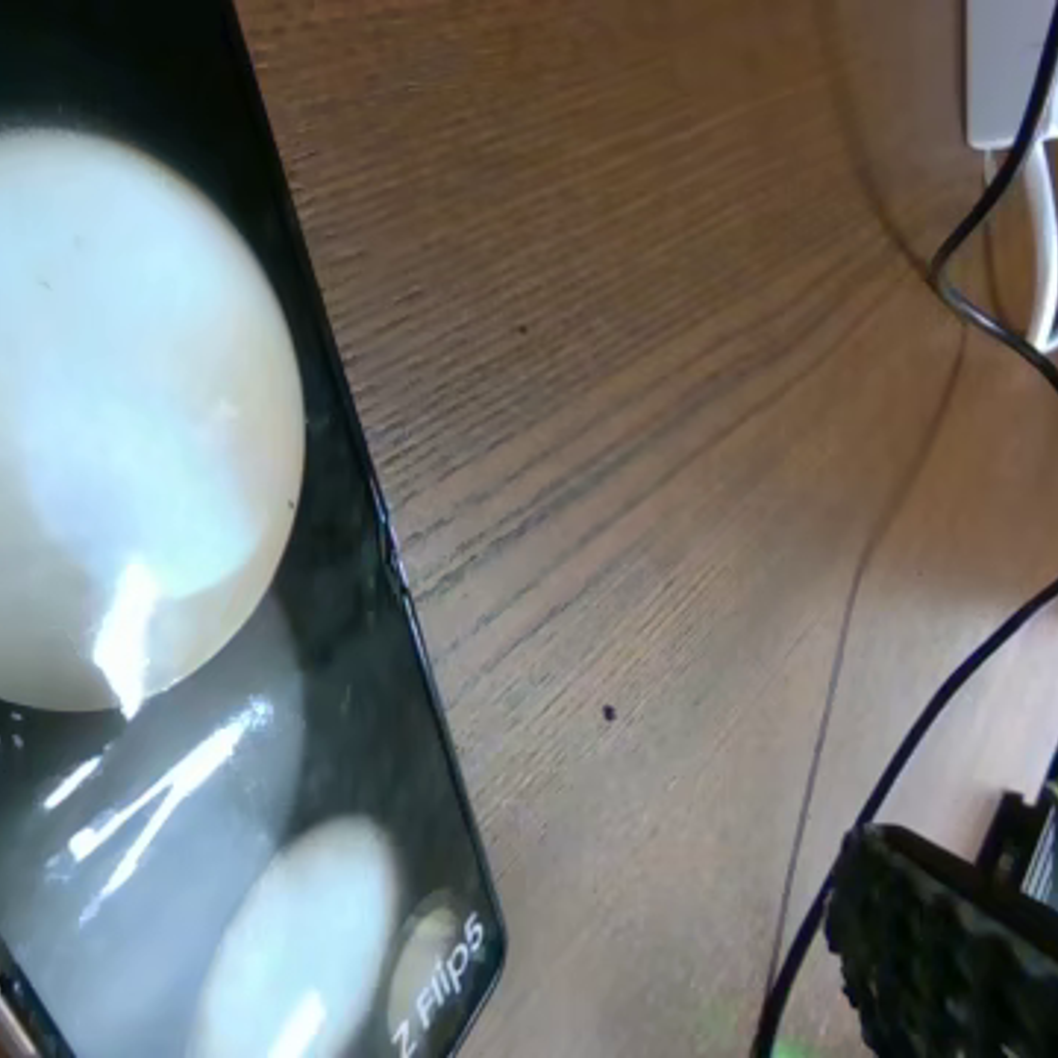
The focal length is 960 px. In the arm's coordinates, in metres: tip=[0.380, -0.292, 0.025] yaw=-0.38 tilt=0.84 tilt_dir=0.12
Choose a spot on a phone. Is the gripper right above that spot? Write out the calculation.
Phone: pixel (195, 862)
Where the gripper would land: (251, 798)
Gap right in the image ≈ -0.009 m
Gap up in the image ≈ -0.006 m
Image right, in the arm's axes = (cos(yaw), sin(yaw)) = (cos(-0.38), sin(-0.38)) = (0.929, -0.371)
Image up, in the arm's axes = (-sin(yaw), cos(yaw)) = (0.371, 0.929)
Move = gap right · image right + gap up · image up = -0.009 · (0.929, -0.371) + (-0.006) · (0.371, 0.929) = (-0.011, -0.002) m
Target = tip + move = (0.380, -0.292) + (-0.011, -0.002) = (0.369, -0.294) m
Length of the move = √((-0.011)² + (-0.002)²) = 0.011 m
Lined up (within 0.02 m)? 0.011 < 0.02, so yes
